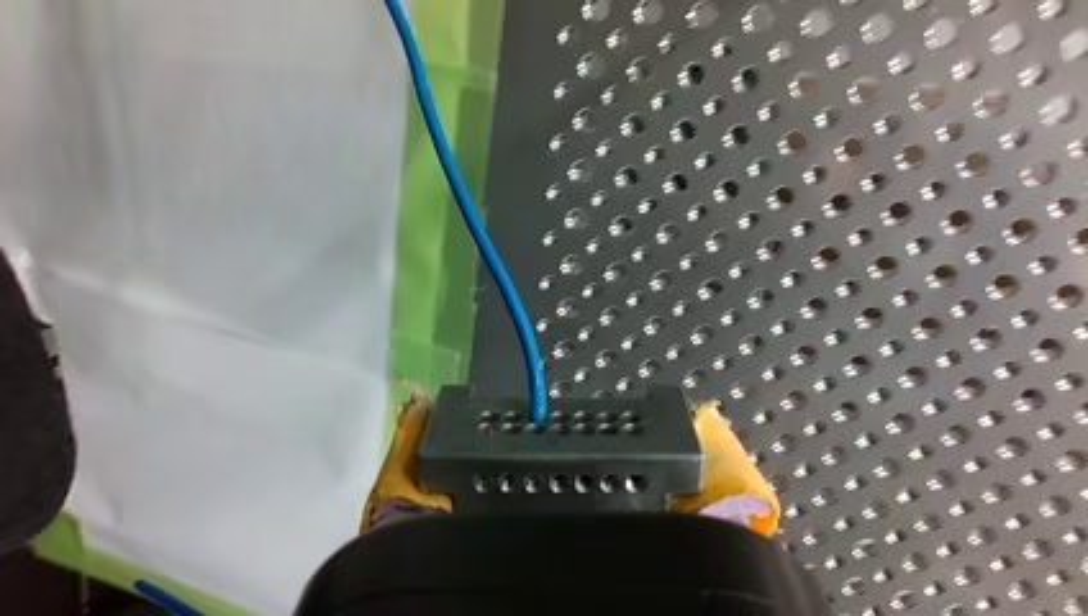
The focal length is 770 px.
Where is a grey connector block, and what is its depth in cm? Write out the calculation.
Pixel: (609, 458)
Opposite edges: (422, 450), (699, 450)
Size in the image = 699 - 422 = 277 px
Actual size ≈ 4.1 cm
Depth = focal length * actual size / size in the image = 770 * 4.1 / 277 = 11.4 cm
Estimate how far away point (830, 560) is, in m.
0.339
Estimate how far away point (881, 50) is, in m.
0.263
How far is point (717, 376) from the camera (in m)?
0.325
